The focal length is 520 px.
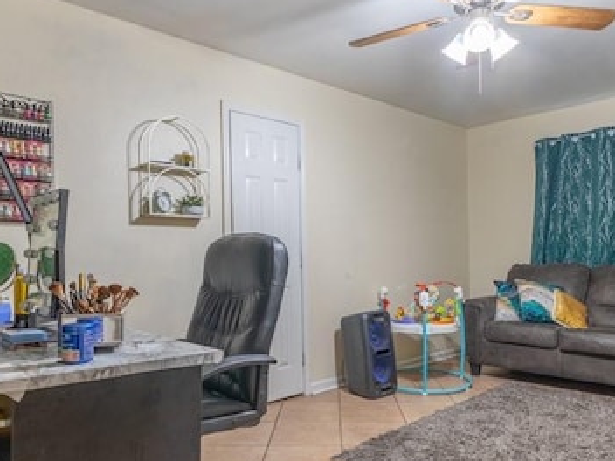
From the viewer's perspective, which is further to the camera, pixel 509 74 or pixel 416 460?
pixel 509 74

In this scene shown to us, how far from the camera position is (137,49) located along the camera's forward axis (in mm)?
3008

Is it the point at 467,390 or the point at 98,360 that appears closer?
the point at 98,360

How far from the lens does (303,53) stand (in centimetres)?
344

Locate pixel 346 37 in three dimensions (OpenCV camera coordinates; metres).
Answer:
(0.24, -1.14, 3.18)

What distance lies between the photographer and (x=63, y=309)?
4.35ft

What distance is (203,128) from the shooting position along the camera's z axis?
328 centimetres

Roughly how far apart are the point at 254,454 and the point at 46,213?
5.31 feet

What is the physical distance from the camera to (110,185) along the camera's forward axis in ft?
9.35

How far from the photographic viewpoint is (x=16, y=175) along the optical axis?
2.50m

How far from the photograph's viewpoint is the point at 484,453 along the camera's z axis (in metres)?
2.53

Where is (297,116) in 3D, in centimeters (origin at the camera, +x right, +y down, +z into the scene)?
(-7, -82, 383)

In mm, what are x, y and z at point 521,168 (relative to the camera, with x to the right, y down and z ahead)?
(2047, -579, 4983)

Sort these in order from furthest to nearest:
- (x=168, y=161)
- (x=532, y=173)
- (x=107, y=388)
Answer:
(x=532, y=173) → (x=168, y=161) → (x=107, y=388)

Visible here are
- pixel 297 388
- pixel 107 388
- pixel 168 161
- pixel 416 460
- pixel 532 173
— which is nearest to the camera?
pixel 107 388

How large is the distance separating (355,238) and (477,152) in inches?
77.9

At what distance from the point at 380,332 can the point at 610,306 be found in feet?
6.21

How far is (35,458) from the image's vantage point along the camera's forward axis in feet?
3.69

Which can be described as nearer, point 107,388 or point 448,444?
point 107,388

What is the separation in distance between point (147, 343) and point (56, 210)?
1.71 ft

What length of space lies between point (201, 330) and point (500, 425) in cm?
186

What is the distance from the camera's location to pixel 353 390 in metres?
3.71

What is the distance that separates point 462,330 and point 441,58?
1.96 m
